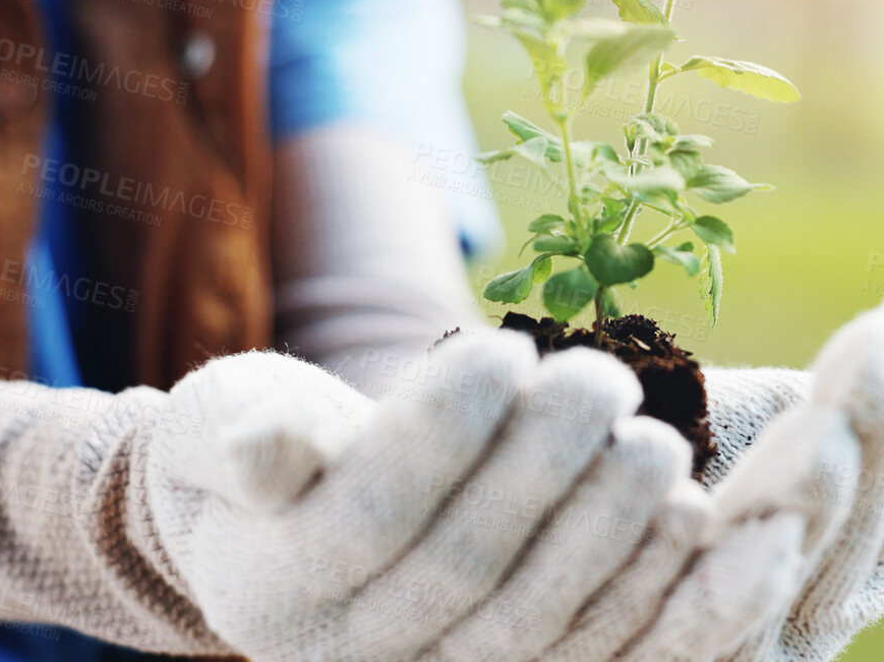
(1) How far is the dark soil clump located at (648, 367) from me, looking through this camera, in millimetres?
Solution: Approximately 469 millimetres.
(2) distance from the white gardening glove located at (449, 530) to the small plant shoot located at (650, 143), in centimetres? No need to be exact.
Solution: Approximately 14 centimetres.
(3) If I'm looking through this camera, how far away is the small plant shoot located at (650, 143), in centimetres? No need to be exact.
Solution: Approximately 48 centimetres.
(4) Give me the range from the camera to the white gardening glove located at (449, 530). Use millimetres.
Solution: Approximately 416 millimetres.
